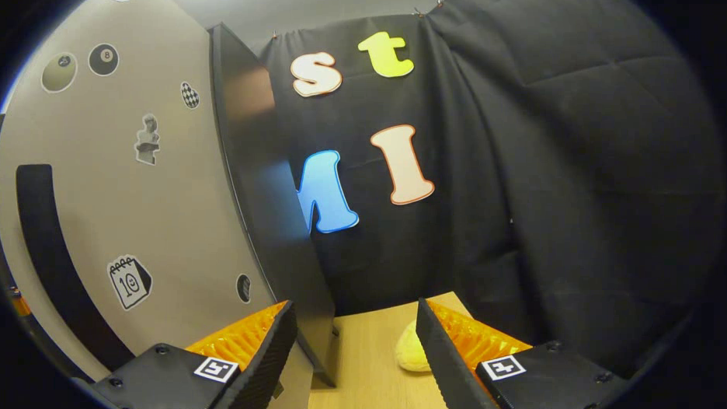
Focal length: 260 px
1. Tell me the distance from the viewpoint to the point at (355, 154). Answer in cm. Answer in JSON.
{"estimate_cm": 29.2}
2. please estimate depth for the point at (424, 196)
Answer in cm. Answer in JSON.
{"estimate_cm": 29.4}
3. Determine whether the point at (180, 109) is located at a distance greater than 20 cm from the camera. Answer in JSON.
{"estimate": false}
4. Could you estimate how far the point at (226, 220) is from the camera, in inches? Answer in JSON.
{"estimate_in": 4.3}
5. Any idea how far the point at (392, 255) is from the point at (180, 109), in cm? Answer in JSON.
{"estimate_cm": 27.6}
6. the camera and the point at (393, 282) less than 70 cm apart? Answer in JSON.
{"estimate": true}
